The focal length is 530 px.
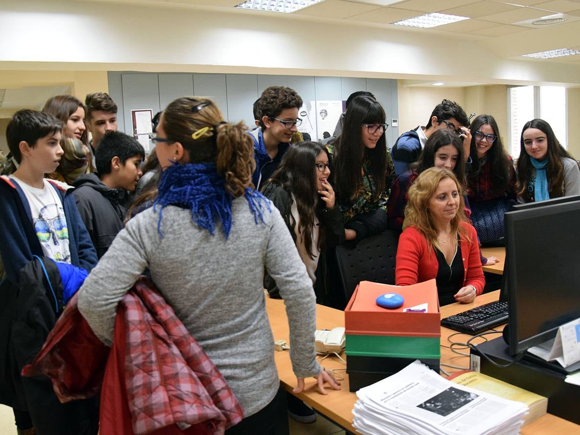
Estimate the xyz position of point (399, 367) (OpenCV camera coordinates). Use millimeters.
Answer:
(298, 406, 1447)

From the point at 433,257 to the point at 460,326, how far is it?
0.48 m

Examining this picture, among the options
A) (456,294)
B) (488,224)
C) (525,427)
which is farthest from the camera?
(488,224)

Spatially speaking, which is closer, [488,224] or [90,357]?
[90,357]

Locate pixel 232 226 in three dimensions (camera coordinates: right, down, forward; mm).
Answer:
(-136, 21, 1263)

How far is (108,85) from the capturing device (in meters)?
6.51

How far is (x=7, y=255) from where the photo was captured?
1.82 metres

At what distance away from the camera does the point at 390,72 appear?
6.25m

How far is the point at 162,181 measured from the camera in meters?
1.27

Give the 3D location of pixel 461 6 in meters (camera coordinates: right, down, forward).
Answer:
(1.67, -2.05, 5.18)

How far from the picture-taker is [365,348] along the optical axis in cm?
145

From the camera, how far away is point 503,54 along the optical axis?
300 inches

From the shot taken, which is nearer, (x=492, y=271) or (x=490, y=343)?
(x=490, y=343)

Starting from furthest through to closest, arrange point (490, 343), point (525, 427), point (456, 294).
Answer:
point (456, 294) → point (490, 343) → point (525, 427)

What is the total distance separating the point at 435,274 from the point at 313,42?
3.87 m

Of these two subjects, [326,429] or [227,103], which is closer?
[326,429]

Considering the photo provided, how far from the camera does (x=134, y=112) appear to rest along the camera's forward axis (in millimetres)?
6673

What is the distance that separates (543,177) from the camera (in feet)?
11.1

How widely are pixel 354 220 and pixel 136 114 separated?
189 inches

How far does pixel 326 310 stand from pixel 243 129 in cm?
111

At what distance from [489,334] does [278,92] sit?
4.86 feet

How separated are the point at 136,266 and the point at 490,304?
1.45 metres

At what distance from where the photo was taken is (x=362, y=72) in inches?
238
